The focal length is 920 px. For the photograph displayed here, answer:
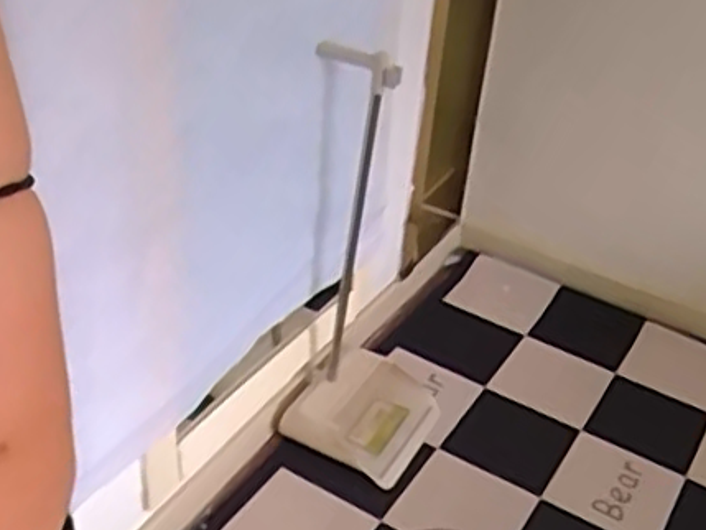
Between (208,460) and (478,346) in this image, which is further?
(478,346)

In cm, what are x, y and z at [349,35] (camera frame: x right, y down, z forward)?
(-0.5, -34.4, 138.2)

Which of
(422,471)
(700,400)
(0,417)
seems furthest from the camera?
(700,400)

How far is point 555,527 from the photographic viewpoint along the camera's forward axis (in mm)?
1613

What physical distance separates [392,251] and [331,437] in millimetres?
484

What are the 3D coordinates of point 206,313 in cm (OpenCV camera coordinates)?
(-24.6, 8.1, 155.0)

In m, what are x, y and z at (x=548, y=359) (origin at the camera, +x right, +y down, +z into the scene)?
(0.440, 0.212, 2.070)

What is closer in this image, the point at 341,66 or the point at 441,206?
the point at 341,66

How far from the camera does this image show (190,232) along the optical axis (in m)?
1.539

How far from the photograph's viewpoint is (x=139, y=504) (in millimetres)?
1462

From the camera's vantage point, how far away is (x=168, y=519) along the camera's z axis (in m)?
1.600

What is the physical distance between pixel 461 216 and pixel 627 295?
0.458 metres

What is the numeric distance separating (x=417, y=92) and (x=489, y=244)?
2.198 ft

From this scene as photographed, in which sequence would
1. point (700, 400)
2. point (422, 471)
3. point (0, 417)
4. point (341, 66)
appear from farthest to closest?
point (700, 400), point (422, 471), point (341, 66), point (0, 417)

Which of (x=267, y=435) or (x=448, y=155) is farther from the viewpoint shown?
(x=448, y=155)

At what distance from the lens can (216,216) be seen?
1.556 metres

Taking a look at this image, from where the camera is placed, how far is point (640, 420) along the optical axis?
6.308 feet

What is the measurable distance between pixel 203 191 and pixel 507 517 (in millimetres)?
775

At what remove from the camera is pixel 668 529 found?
1709 mm

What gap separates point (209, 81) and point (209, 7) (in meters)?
0.118

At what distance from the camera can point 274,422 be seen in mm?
1812

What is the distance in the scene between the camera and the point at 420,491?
5.531ft

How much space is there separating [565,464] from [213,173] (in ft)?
2.889
